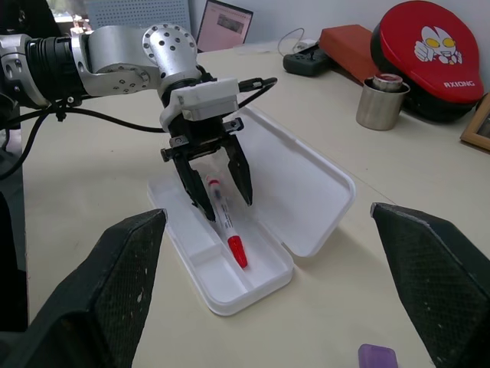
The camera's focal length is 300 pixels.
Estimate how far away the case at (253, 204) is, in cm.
30.4
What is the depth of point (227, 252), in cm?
31.0
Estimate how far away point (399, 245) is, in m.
0.086
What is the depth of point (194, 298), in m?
0.276
